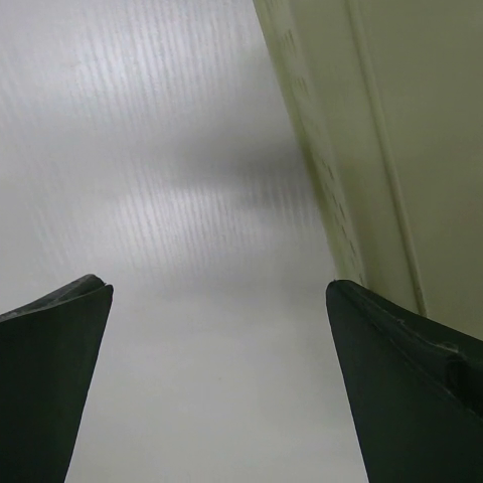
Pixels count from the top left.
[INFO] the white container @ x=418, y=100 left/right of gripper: Right
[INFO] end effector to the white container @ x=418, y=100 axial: 8.6 centimeters
